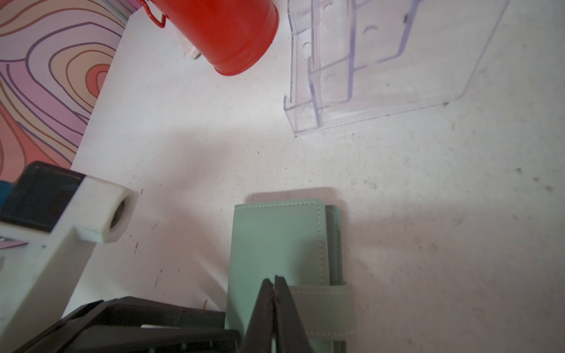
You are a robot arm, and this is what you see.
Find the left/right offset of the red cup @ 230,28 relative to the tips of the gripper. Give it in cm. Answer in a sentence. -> Seen from the wrist camera, the red cup @ 230,28 is offset from the fingertips by 3.4 centimetres left.
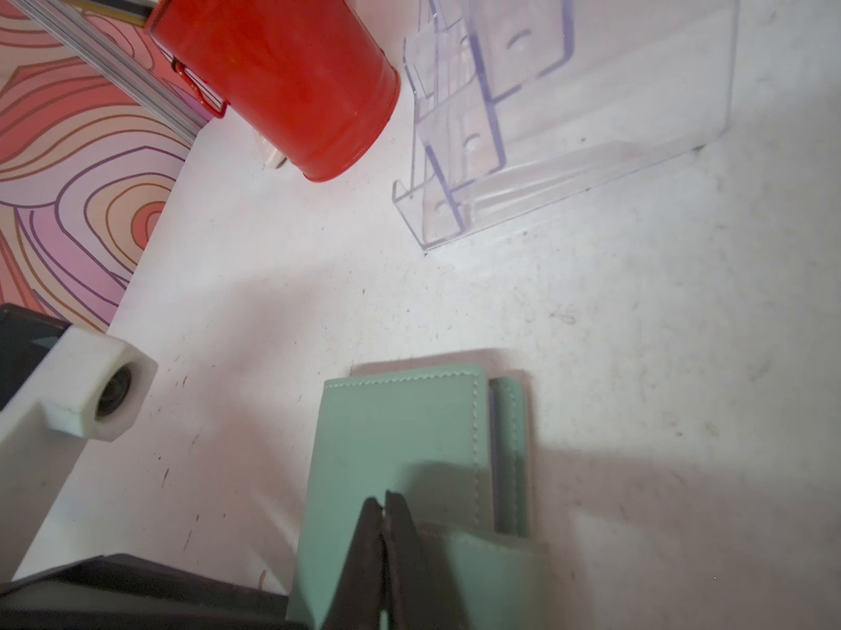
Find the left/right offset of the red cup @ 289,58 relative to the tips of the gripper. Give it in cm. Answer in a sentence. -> Seen from the wrist camera, the red cup @ 289,58 is offset from the fingertips by 4.4 centimetres left.
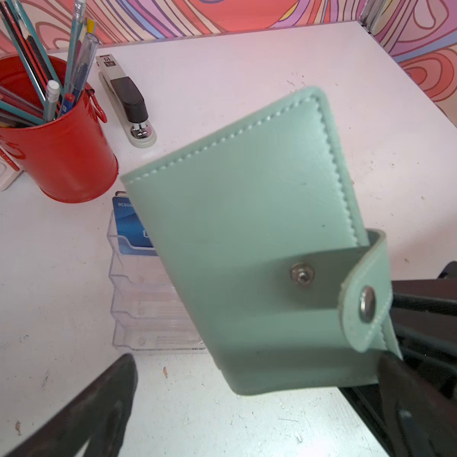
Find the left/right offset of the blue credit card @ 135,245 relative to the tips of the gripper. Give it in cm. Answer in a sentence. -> Seen from the wrist camera, the blue credit card @ 135,245 is offset from the fingertips by 10.7 centimetres left.
